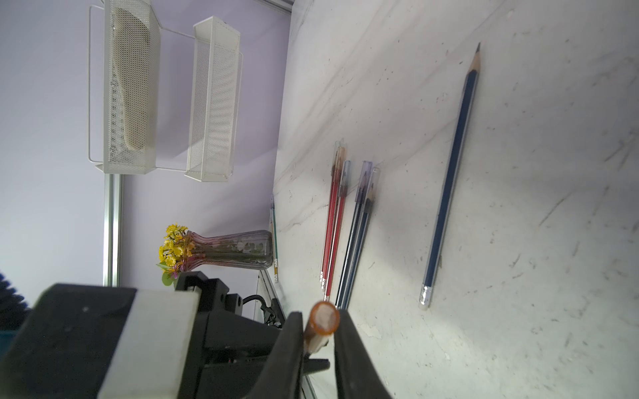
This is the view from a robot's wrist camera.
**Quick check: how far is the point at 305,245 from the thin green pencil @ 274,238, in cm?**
21.4

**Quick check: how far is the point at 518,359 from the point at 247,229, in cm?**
67.6

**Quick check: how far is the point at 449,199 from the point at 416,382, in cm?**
14.4

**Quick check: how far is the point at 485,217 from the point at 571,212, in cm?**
3.9

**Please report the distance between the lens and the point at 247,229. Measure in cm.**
71.6

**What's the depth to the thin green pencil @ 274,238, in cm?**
61.3

